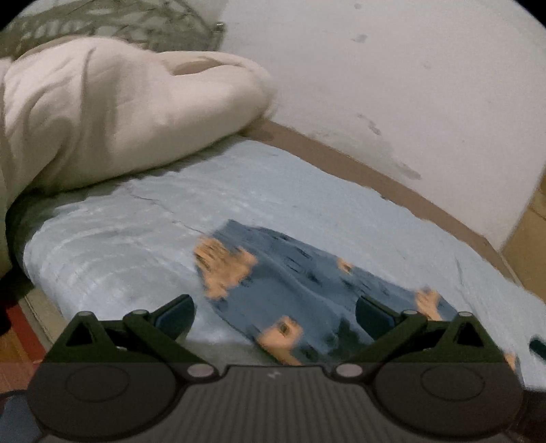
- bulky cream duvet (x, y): (119, 109)
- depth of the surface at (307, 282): 23 cm.
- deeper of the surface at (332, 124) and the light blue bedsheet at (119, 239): The surface at (332, 124).
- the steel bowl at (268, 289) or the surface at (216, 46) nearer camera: No steel bowl in view.
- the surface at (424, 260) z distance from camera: 41 cm.
